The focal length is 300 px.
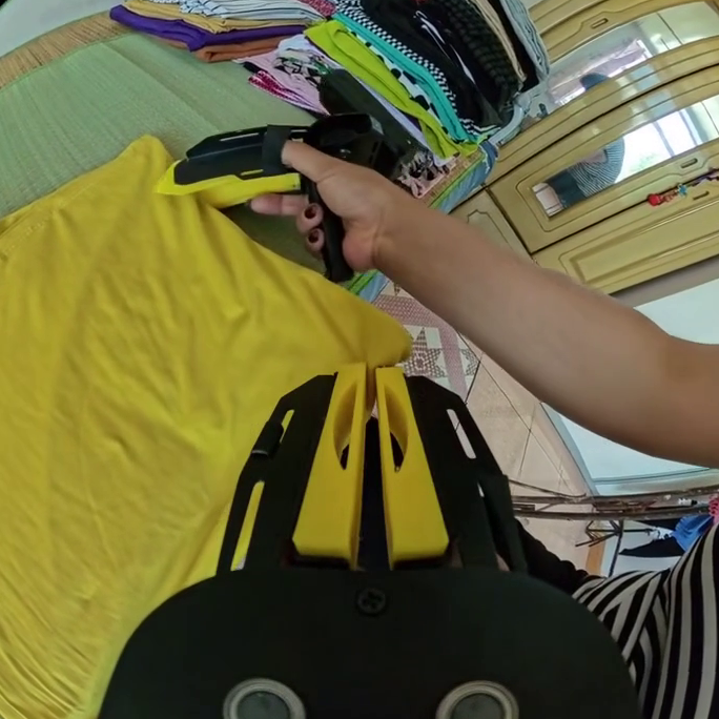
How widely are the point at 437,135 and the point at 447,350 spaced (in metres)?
1.129

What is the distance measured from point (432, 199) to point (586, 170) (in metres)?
1.009

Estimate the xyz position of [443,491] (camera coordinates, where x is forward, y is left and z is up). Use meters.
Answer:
(0.071, -0.022, -0.035)

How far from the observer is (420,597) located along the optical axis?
4.4 centimetres

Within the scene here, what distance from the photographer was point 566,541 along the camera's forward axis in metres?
1.920

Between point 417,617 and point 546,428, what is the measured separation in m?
2.496

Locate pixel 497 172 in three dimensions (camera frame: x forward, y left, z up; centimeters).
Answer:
(112.9, -62.2, 87.0)

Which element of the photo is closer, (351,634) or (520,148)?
(351,634)

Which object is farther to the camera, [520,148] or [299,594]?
[520,148]

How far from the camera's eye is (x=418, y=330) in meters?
1.402

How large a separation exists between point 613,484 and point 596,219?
262.2 centimetres

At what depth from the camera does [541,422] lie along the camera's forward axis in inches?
78.13

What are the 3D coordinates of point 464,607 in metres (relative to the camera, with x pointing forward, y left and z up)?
(0.041, -0.019, -0.046)

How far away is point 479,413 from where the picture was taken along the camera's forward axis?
156.0 centimetres

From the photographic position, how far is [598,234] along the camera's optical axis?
1.046m

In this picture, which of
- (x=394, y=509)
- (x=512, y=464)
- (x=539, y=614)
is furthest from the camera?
(x=512, y=464)

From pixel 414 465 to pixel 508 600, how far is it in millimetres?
44

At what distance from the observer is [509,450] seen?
1.675 m

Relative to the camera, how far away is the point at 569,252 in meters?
1.184

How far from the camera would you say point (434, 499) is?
0.069m

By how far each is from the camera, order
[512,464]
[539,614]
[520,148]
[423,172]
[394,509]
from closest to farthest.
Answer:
[539,614]
[394,509]
[423,172]
[520,148]
[512,464]

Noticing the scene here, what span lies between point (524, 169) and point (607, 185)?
0.406 metres
